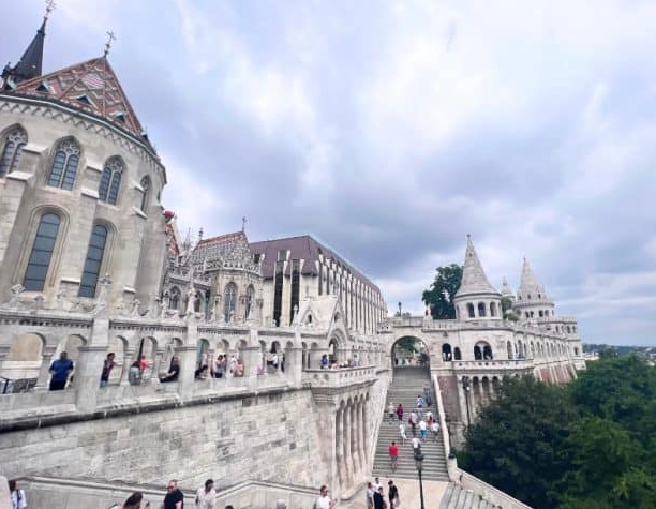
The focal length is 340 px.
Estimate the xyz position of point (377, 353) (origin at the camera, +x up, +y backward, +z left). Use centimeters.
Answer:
(-917, -3102, -464)

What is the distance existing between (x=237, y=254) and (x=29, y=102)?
18.7m

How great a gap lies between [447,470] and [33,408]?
69.2 ft

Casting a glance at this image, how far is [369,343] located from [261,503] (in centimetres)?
1859

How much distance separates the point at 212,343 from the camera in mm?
12814

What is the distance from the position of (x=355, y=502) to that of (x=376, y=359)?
14.3 metres

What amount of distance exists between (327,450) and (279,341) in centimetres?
600

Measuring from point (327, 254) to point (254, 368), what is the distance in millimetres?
35553

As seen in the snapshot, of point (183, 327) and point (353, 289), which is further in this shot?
point (353, 289)

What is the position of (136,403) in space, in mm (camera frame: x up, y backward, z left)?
(-4171, -9613, 5292)

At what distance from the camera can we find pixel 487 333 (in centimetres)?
3414

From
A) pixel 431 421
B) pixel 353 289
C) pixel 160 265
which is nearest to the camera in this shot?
pixel 160 265

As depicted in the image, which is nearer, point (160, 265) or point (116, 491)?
point (116, 491)

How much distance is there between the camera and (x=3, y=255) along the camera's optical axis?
14327 mm

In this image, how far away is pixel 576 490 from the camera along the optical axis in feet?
61.7

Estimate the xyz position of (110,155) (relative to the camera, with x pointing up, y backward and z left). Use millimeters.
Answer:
(5044, -18511, 11202)

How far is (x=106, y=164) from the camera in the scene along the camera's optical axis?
1865cm

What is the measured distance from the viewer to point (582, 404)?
2916 centimetres

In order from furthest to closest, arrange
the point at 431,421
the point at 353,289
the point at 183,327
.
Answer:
the point at 353,289 > the point at 431,421 > the point at 183,327

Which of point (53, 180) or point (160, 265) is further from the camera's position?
point (160, 265)

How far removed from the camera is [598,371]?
2967 centimetres

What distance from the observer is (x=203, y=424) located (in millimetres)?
11339

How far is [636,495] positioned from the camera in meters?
16.3
